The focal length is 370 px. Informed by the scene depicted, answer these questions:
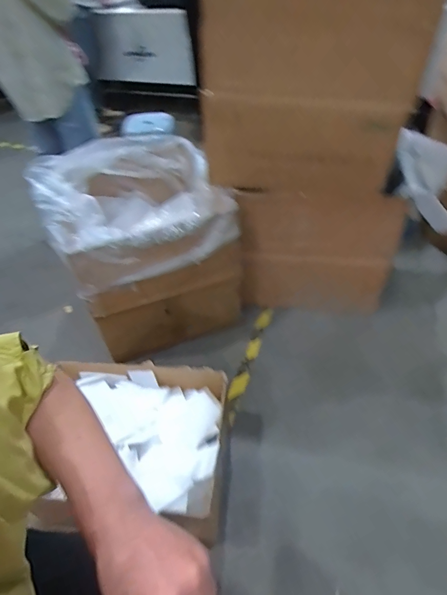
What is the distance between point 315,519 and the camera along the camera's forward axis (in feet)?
3.452

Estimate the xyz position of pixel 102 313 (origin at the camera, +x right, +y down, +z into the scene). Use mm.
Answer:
(-412, 53, 1251)

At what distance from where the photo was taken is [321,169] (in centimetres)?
116.0

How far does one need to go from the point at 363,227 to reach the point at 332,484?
0.842m

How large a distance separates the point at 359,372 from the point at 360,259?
16.08 inches

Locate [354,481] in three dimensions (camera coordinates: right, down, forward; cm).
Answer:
(39.2, 55.1, 110.2)

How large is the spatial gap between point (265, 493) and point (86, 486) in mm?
964

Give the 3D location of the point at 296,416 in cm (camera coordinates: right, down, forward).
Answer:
(24.7, 40.5, 125.3)

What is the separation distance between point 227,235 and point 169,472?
2.282 feet

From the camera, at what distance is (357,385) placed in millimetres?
1278

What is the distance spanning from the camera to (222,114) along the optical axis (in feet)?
3.590

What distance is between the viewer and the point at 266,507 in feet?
3.534

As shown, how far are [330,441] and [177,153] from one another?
1.217 m

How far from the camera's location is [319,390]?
1.306m

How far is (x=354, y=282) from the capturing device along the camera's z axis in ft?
4.611

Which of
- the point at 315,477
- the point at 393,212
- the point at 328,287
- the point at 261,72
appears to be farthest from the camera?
the point at 328,287

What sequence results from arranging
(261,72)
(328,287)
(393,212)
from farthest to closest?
(328,287) → (393,212) → (261,72)

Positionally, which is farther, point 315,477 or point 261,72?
point 315,477

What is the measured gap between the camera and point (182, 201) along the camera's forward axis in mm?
1438

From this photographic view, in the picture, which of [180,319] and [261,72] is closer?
[261,72]

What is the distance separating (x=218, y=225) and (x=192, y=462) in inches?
26.42

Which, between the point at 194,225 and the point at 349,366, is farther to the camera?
the point at 349,366

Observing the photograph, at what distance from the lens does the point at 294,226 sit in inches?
50.81
